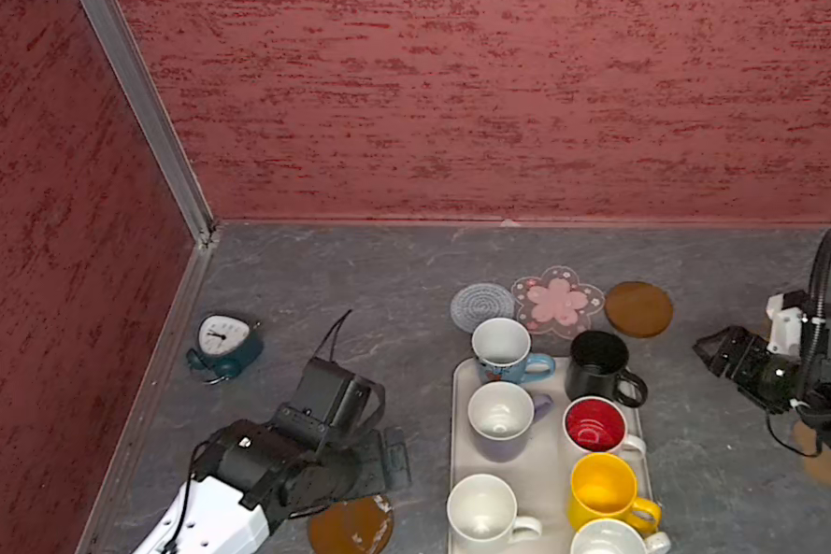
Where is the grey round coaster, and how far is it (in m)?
(472, 305), 1.119 m
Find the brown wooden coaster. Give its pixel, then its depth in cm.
(639, 309), 111.7 cm
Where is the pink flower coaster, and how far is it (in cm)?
(560, 303), 112.7 cm
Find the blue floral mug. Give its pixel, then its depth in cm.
(500, 344), 100.2 cm
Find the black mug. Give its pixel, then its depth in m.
(596, 357), 0.954 m
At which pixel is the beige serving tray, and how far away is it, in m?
(561, 524), 0.877 m
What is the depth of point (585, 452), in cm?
86.4
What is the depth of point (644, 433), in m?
0.972
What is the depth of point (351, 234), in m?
1.231
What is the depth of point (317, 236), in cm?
122.9
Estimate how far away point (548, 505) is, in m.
0.908
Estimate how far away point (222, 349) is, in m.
1.020
